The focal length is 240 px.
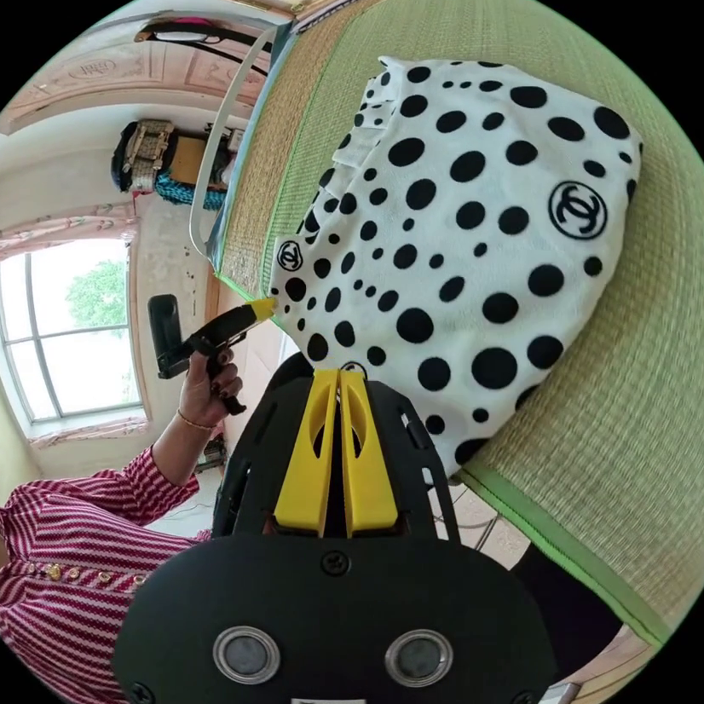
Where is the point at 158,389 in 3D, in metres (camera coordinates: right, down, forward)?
(-2.715, 0.451, 2.681)

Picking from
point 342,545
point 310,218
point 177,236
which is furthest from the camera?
point 177,236

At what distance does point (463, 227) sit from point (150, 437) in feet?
14.152

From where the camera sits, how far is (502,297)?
0.143m

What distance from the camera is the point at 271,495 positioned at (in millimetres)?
59

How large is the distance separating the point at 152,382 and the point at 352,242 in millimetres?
3636

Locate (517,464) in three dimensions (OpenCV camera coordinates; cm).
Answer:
(12.8, 8.1, 14.6)

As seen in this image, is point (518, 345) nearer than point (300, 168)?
Yes

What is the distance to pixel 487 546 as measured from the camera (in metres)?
0.663

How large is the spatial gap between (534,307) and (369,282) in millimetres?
139

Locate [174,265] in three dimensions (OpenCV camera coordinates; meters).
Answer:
(-1.978, -1.037, 2.198)

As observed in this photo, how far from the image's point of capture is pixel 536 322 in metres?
0.128

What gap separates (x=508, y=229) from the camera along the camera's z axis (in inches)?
5.29

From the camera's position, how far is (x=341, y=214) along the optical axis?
233mm

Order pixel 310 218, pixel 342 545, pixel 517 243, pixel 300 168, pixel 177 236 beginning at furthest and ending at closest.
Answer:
pixel 177 236, pixel 300 168, pixel 310 218, pixel 517 243, pixel 342 545

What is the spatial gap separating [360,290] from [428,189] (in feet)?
0.360

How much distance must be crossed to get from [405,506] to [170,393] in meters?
3.842

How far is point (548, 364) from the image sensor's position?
4.88 inches

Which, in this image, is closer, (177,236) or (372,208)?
(372,208)

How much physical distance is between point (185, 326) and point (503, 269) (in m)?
3.299

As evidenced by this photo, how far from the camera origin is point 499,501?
14.4 centimetres

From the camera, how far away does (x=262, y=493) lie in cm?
5.9

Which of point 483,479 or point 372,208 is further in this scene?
point 372,208
